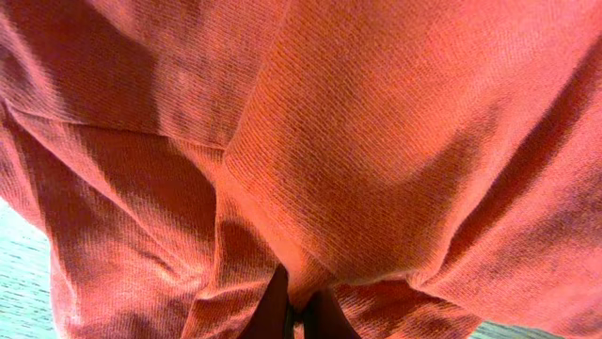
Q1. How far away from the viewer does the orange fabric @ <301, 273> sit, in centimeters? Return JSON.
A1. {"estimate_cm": 8.3}

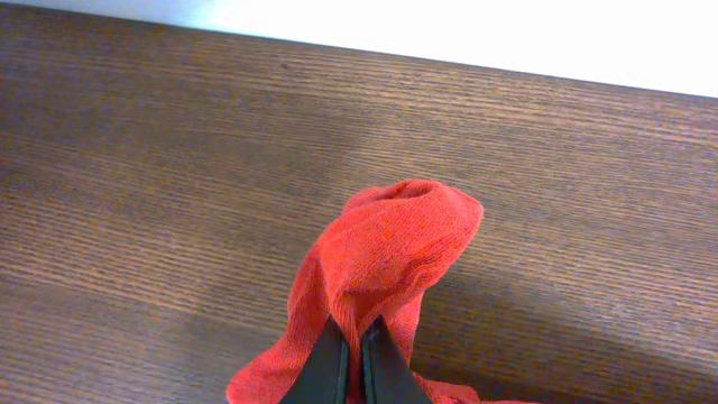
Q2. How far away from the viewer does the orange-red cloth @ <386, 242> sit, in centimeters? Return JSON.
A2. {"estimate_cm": 9.5}

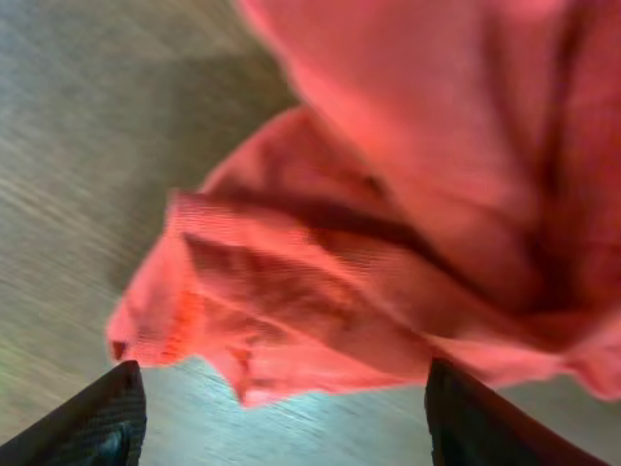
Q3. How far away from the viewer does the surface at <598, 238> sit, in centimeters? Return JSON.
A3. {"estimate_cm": 8.6}

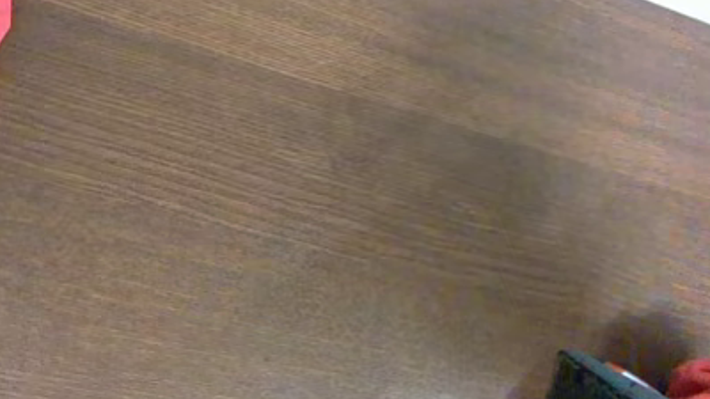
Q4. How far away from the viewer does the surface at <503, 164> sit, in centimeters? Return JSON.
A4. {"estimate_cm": 41.8}

